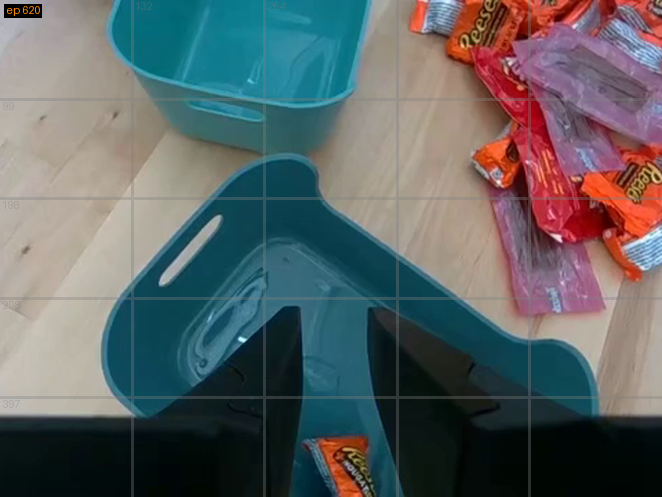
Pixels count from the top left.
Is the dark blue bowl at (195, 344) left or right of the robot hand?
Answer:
left
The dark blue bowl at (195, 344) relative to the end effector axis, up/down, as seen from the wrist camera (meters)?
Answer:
down: 0.088
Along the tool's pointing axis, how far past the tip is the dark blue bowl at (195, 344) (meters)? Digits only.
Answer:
0.137
